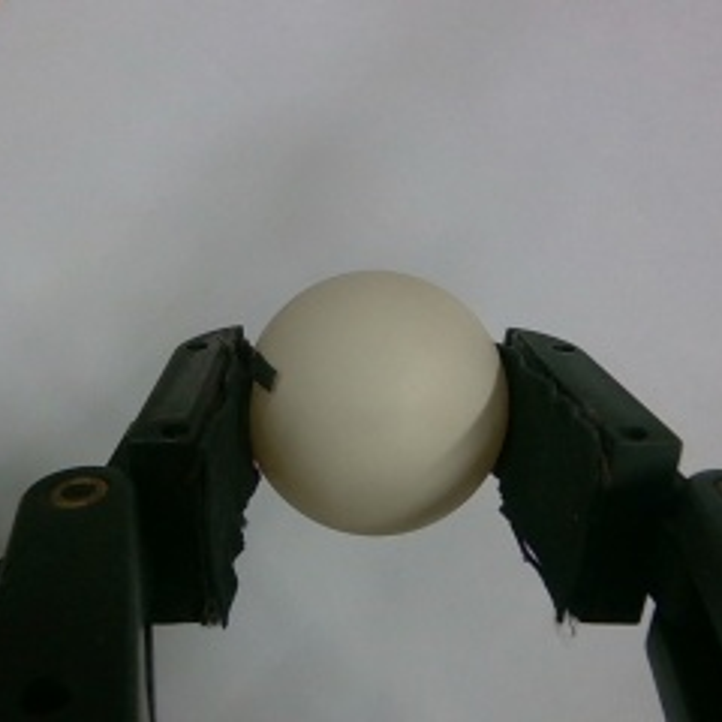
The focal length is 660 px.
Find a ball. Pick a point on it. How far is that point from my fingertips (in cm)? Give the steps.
Where the fingertips would meet: at (368, 404), depth: about 11.4 cm
Ball: at (380, 413), depth: about 9.1 cm
Forward = object depth - fingertip depth = 9.1 - 11.4 = -2.3 cm
Right of the fingertips: about 0.0 cm
Down from the fingertips: about 0.0 cm
Straight-line distance = sqrt(forward^2 + right^2 + down^2) = sqrt((-2.3)^2 + 0.0^2 + 0.0^2) = 2.3 cm
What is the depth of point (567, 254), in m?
0.24
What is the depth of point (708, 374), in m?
0.23
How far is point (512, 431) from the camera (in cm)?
9.7
